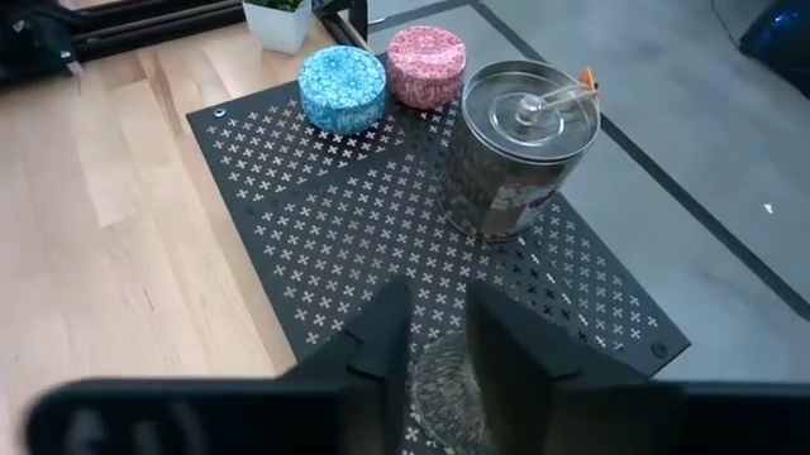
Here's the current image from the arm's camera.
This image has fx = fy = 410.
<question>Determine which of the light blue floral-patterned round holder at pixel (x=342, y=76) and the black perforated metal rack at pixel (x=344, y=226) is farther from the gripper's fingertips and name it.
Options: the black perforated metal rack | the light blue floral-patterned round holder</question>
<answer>the light blue floral-patterned round holder</answer>
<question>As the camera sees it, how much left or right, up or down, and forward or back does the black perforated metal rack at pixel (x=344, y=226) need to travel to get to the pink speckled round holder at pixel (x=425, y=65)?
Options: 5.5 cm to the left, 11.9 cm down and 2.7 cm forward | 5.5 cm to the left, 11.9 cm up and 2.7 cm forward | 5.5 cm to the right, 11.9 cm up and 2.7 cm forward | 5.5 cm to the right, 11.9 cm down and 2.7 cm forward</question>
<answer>5.5 cm to the right, 11.9 cm up and 2.7 cm forward</answer>
